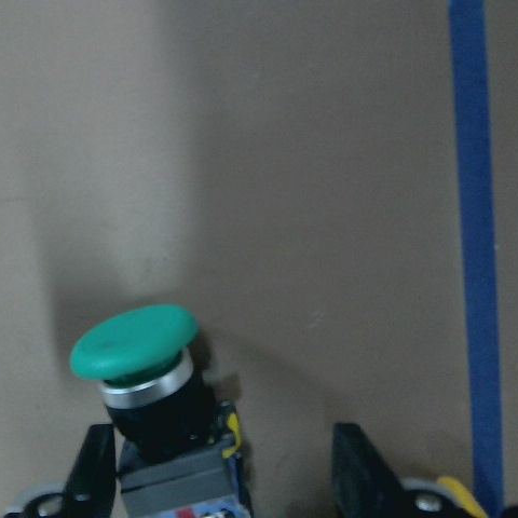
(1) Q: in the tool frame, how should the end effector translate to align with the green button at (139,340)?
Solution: Correction is 2.6 cm to the left and 3.7 cm up.
